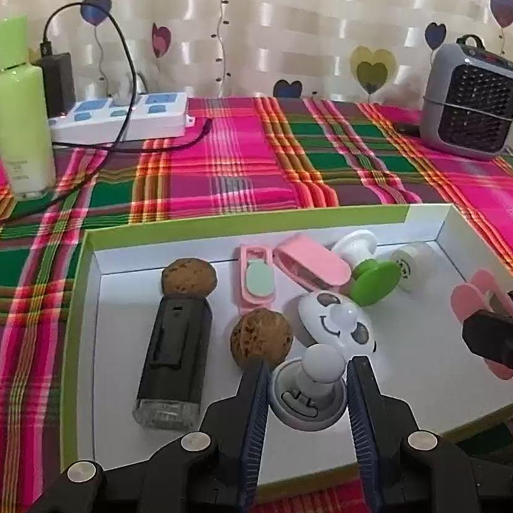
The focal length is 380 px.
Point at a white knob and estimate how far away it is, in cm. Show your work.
Location: (322, 365)
Edge pixels: (301, 362), (338, 380)
Size in the image = √((338 − 301)² + (380 − 362)²) = 41 px
Real size ≈ 1.1 cm
Distance from the camera = focal length × real size / size in the image = 380 × 1.1 / 41 = 10.2 cm
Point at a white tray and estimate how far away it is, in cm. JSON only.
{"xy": [425, 365], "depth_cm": 19.7}
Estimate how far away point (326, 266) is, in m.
0.21
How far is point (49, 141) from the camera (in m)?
0.25
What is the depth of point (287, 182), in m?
0.31
